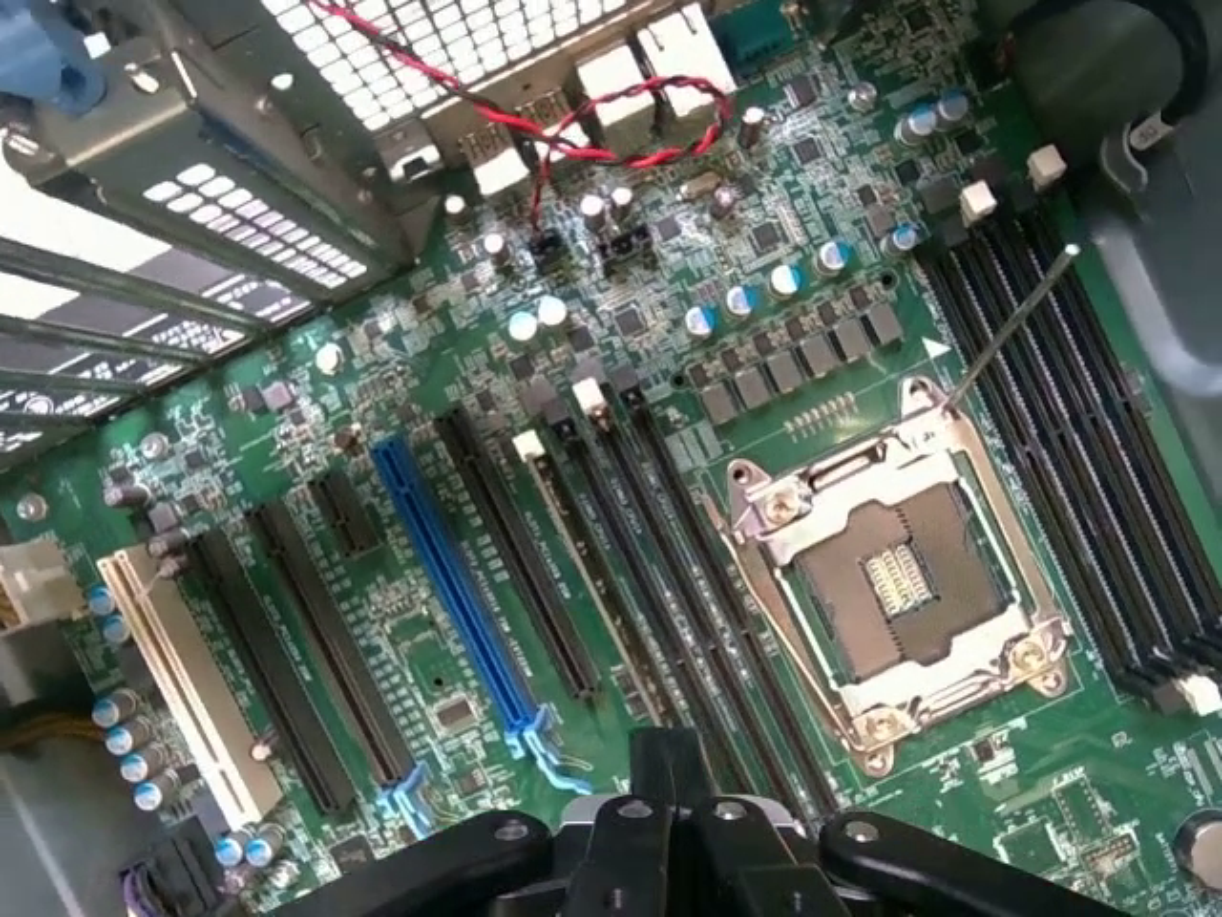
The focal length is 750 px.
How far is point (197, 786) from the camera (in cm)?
22.6
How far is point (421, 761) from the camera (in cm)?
22.5
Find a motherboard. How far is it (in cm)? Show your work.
Position in the image: (631, 467)
Opposite edges: (41, 458), (1188, 458)
Apparent span = 1188 - 41 = 1147 px
True span: about 33.9 cm
Distance from the camera = focal length * true span / apparent span = 750 * 33.9 / 1147 = 22.2 cm
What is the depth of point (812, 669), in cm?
22.2
